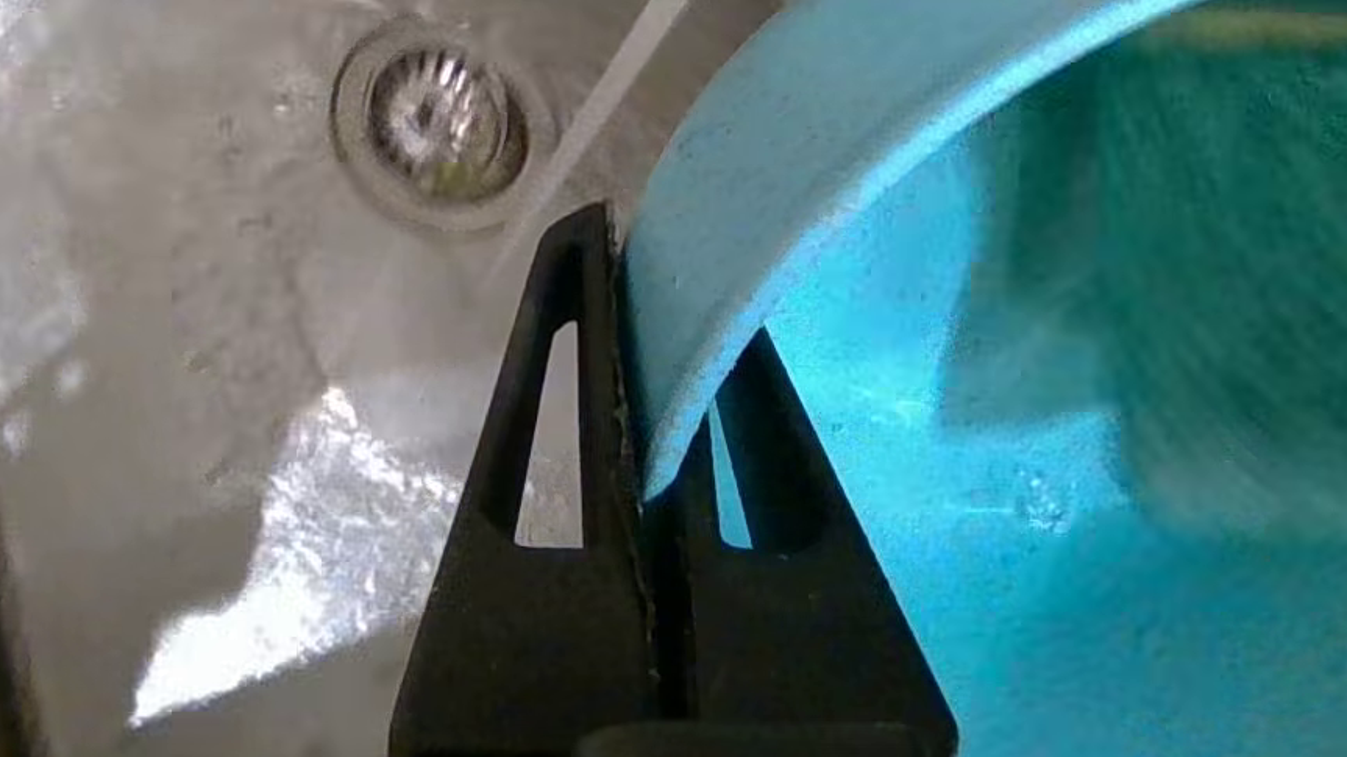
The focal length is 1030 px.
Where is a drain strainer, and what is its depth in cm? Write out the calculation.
Location: (440, 120)
Opposite edges: (342, 68), (518, 185)
Apparent size = sqrt((518 - 342)**2 + (185 - 68)**2) = 211 px
True size ~ 10.2 cm
Depth = focal length * true size / apparent size = 1030 * 10.2 / 211 = 49.8 cm
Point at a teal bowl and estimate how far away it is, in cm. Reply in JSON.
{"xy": [1204, 651], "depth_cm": 14.2}
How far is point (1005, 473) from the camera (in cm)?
16.2
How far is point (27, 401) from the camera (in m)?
0.401
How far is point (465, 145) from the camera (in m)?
0.501
